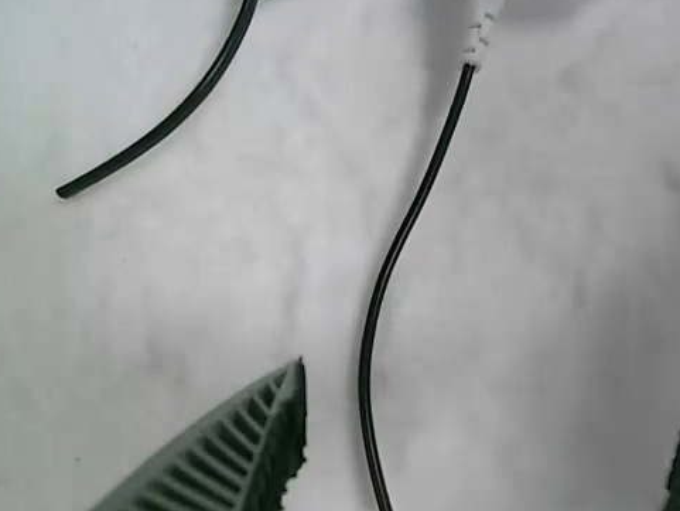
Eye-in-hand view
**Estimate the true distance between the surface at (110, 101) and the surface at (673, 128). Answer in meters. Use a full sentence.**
The surface at (673, 128) lies at a distance from the surface at (110, 101) of about 0.160 m.

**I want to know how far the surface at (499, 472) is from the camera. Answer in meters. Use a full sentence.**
The surface at (499, 472) sits 0.163 m from the camera.

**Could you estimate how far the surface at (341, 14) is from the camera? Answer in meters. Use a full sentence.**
In camera coordinates, the surface at (341, 14) has a depth of 0.188 m.

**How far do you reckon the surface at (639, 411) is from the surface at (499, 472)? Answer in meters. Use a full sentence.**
Taking depth into account, the surface at (639, 411) and the surface at (499, 472) are 0.039 m apart.

